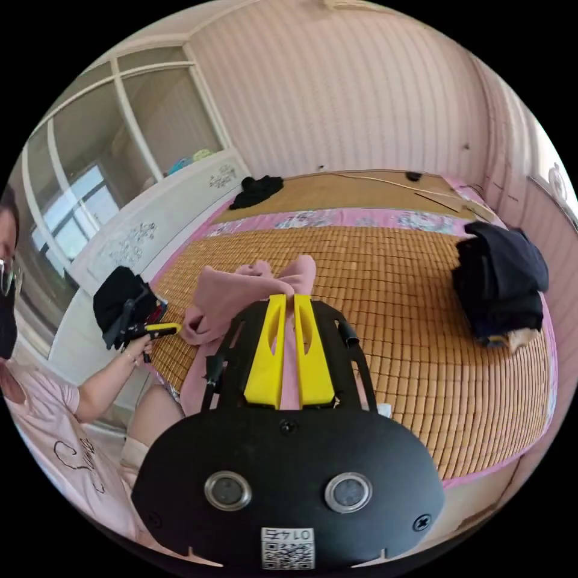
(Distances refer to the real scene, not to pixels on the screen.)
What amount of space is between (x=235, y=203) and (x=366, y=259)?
50.04 inches

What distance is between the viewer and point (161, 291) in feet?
2.830

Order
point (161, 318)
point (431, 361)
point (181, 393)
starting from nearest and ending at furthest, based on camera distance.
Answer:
point (431, 361) < point (181, 393) < point (161, 318)

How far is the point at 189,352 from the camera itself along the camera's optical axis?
0.508 metres

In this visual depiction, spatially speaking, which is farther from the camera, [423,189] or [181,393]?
[423,189]

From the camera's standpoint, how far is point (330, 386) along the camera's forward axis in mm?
61

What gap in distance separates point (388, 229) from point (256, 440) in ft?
2.584

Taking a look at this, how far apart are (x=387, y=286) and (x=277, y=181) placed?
4.855ft

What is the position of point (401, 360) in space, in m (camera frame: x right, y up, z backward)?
(0.258, -0.151, -0.328)

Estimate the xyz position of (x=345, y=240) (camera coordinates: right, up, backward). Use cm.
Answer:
(22.2, 22.2, -64.6)

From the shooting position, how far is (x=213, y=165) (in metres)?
1.235

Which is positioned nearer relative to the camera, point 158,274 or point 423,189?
point 423,189

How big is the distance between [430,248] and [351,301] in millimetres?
400

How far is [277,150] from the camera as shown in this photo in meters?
1.330

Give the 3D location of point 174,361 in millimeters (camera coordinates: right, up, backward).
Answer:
(-418, -239, -502)

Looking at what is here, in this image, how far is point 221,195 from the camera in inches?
54.49

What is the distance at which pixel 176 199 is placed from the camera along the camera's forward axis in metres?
1.052

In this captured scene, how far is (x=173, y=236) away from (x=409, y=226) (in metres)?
1.540

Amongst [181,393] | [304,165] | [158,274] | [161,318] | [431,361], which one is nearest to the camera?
[431,361]

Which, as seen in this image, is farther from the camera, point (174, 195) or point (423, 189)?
point (174, 195)

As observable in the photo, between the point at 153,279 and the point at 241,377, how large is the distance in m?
1.374

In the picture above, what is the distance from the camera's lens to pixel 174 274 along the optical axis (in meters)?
0.932

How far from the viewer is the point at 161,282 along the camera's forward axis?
36.95 inches
